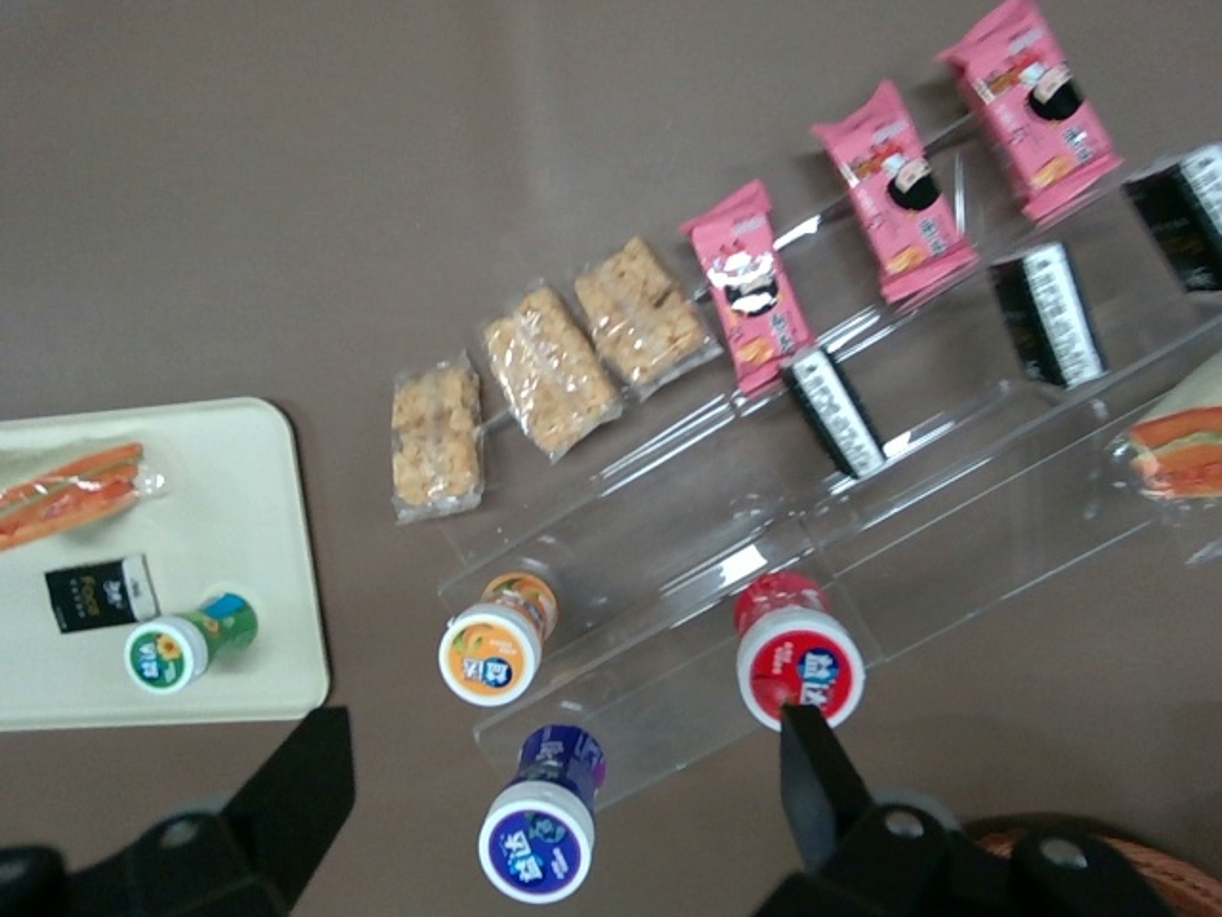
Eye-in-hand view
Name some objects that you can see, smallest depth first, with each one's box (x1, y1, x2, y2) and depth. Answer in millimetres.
1. black rectangular package: [989, 243, 1106, 388], 381 mm
2. black rectangular package: [783, 346, 886, 478], 396 mm
3. pink snack package: [938, 0, 1121, 224], 436 mm
4. pink snack package: [811, 80, 978, 304], 454 mm
5. pink snack package: [682, 180, 813, 395], 471 mm
6. clear plastic shelf rack: [439, 126, 1222, 806], 532 mm
7. black rectangular package: [46, 554, 158, 634], 589 mm
8. white tray: [0, 397, 328, 730], 600 mm

